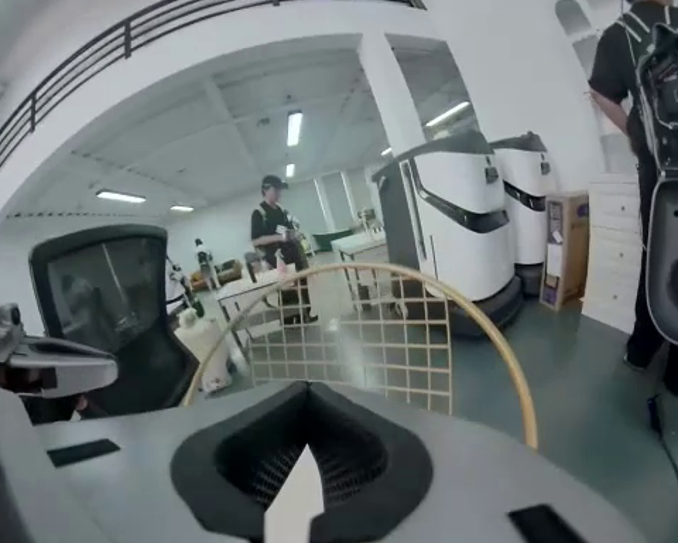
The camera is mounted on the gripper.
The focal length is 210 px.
- If I'm looking through this camera, how far away is point (235,112)? Measure in m.
- 2.34 m
- How far away does point (216,164) sit from the point where this was shot? Measure in m.
- 3.73 m
- Where along the depth axis is point (425,185), counting from the camera? Measure in m.
- 1.05 m
- farther from camera: point (427,173) than point (133,181)? (yes/no)
- no
- Estimate the distance from the camera to point (192,152). Measure in m.
- 2.85 m
